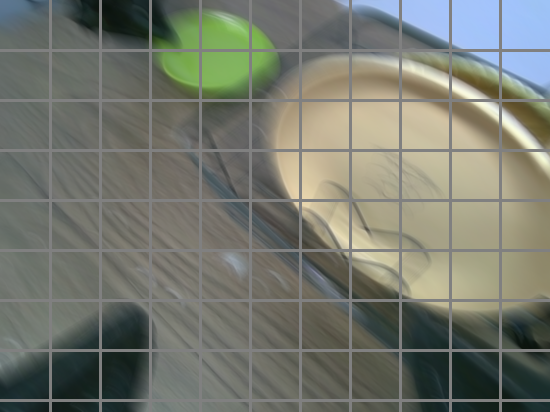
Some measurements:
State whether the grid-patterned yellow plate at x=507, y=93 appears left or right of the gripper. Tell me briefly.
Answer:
Confirmed: right.
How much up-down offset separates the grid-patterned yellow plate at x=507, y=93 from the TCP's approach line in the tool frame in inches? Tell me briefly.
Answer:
Looks like 1.9in up.
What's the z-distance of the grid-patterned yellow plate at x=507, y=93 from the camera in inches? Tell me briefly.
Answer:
Roughly 8.2in.
